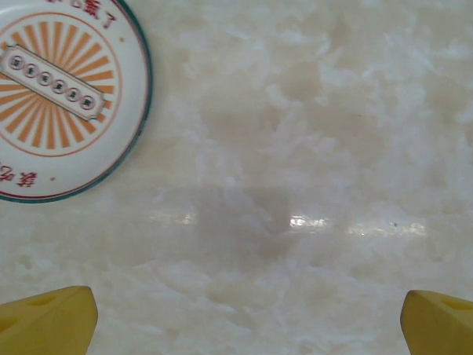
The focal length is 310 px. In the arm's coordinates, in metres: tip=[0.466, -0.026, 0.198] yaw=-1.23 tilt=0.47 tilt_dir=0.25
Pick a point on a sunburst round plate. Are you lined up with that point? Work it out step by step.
Sunburst round plate: at (75, 62)
Going straight down, the gripper lands at: (239, 233)
Error right in the picture ≈ -0.146 m
Error up in the picture ≈ 0.151 m
Picture right, in the arm's axes = (cos(yaw), sin(yaw)) = (cos(-1.23), sin(-1.23)) = (0.334, -0.942)
Picture up, in the arm's axes = (-sin(yaw), cos(yaw)) = (0.942, 0.334)
Move = error right × picture right + error up × picture up = -0.146 × (0.334, -0.942) + 0.151 × (0.942, 0.334) = (0.093, 0.188) m
Target = tip + move = (0.466, -0.026) + (0.093, 0.188) = (0.559, 0.162) m
Length of the move = √(0.093² + 0.188²) = 0.210 m
Lined up (within 0.02 m)? 0.210 ≥ 0.02, so no
